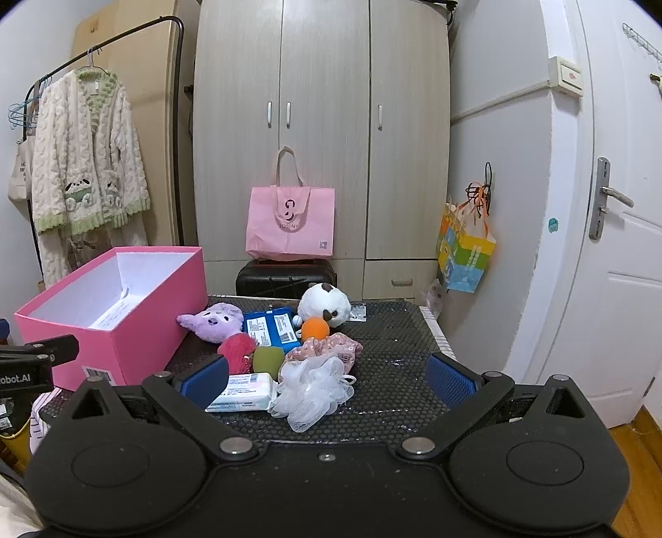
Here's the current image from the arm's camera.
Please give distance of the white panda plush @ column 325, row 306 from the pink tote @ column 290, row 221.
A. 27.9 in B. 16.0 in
A.
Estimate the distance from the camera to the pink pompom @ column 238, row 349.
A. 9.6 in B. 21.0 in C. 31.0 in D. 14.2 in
D.
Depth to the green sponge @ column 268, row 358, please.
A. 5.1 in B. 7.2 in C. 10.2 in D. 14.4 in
D.
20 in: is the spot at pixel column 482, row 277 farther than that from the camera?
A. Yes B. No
A.
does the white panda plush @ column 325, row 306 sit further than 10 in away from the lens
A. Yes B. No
A.
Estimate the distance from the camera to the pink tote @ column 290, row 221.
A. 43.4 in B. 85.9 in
A.
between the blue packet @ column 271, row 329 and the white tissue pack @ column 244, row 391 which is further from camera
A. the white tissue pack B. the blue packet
B.
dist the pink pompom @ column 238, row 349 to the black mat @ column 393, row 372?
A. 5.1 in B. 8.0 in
B.
